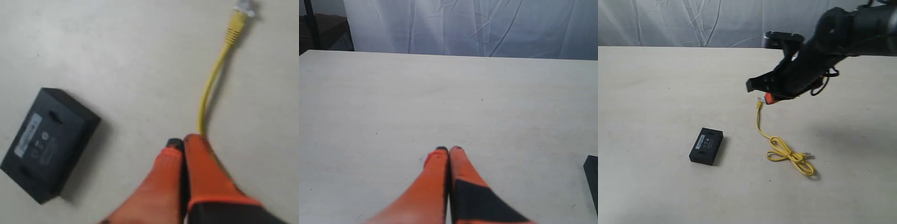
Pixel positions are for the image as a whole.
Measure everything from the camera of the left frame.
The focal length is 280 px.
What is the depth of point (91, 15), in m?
0.268
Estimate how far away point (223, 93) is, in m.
0.229
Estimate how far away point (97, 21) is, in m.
0.266
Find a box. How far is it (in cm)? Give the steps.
Location: (47, 142)
Endpoints: (19, 129), (77, 161)
Size in pixels = √((77 − 19)² + (161 − 129)²) = 66 px
True size ≈ 5.9 cm
Distance from the camera = focal length × true size ÷ size in pixels = 280 × 5.9 ÷ 66 = 25.0 cm
